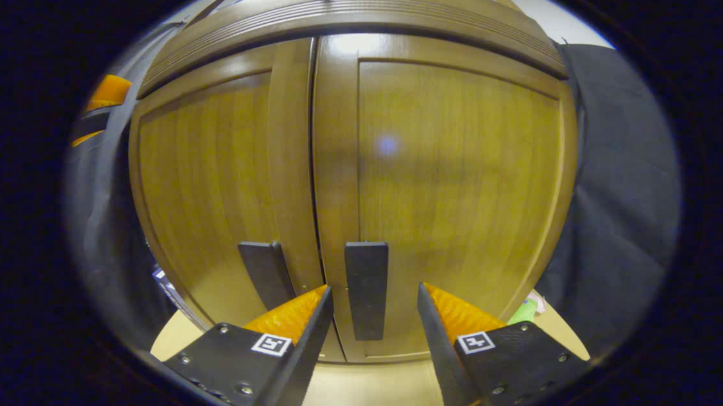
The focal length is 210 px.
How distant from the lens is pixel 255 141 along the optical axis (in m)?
0.13

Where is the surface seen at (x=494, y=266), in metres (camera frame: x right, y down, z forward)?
(0.135, 0.074, 0.169)

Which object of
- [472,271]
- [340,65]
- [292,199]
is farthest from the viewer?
[472,271]

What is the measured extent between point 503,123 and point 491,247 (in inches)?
4.85

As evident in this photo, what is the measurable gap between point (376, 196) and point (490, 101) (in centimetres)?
11.6

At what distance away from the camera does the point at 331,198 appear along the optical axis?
134mm

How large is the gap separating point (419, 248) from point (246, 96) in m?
0.19

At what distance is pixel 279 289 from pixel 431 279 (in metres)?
0.14

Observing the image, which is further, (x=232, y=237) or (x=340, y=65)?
(x=232, y=237)

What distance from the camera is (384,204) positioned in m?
0.14

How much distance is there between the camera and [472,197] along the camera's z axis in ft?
0.46

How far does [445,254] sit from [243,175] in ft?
0.58

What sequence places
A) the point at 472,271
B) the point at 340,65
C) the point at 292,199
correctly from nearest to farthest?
1. the point at 340,65
2. the point at 292,199
3. the point at 472,271

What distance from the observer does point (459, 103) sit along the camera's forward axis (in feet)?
0.37

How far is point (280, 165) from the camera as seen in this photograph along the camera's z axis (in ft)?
0.41

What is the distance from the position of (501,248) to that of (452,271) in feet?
0.18

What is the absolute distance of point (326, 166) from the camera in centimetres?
12.6

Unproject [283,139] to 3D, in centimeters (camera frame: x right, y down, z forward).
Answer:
(-5.0, -4.5, 11.8)

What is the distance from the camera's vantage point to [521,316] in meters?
0.30

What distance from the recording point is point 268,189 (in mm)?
139

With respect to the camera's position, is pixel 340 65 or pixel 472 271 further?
pixel 472 271

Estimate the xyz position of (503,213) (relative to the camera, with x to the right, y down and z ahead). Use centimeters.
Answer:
(12.1, 1.0, 14.6)

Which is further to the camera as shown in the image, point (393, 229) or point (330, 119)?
point (393, 229)
